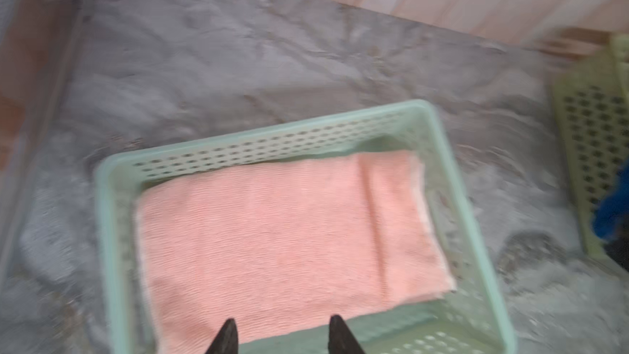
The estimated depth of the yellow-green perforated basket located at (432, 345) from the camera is 264 mm.
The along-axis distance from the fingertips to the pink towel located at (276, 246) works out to 161 mm.
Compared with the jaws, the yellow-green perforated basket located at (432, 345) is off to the right.
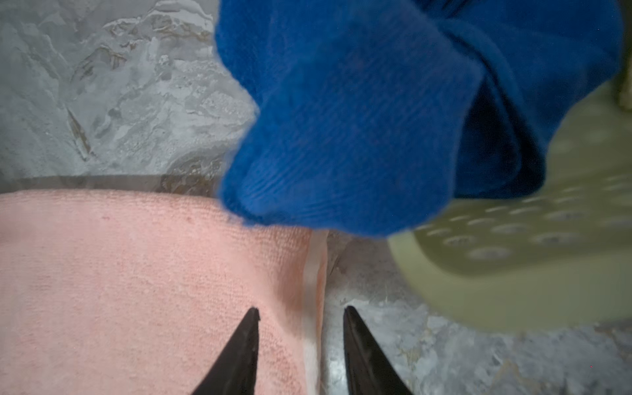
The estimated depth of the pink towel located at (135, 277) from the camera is 162 mm.
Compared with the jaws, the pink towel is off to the left.
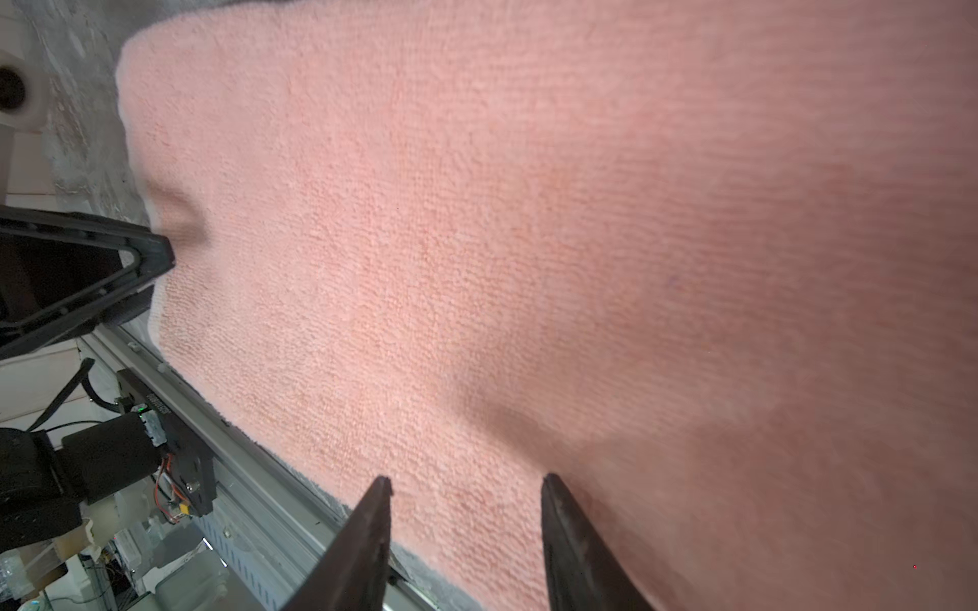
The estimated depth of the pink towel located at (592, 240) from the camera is 86 mm.
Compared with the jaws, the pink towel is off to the right.
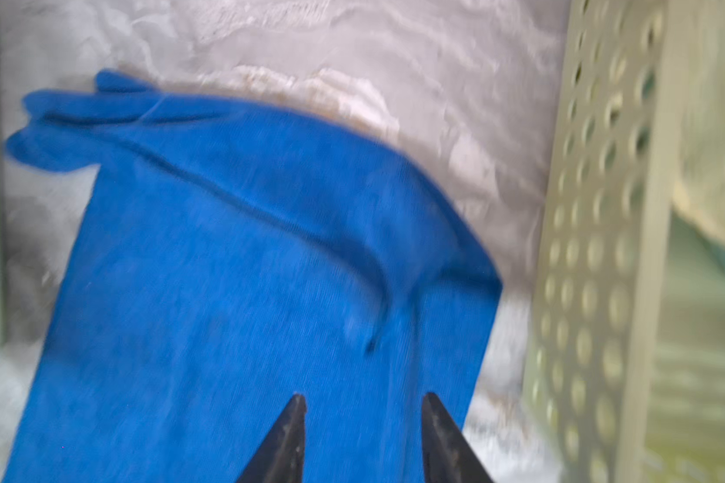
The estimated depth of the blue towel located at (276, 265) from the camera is 173 mm.
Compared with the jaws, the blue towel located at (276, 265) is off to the left.
